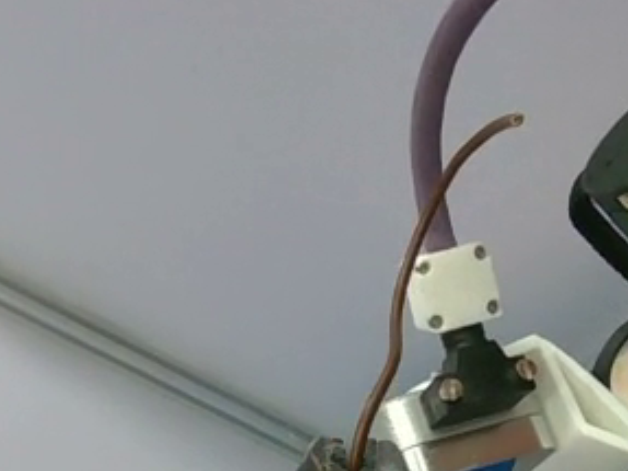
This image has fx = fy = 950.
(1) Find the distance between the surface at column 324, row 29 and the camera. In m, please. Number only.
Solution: 0.757
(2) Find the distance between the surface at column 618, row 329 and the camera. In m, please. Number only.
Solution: 0.847
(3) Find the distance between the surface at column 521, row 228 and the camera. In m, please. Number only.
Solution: 0.840
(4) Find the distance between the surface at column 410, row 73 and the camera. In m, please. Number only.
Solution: 0.769
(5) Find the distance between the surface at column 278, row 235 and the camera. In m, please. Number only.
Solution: 0.881
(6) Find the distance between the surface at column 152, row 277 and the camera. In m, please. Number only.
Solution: 0.930
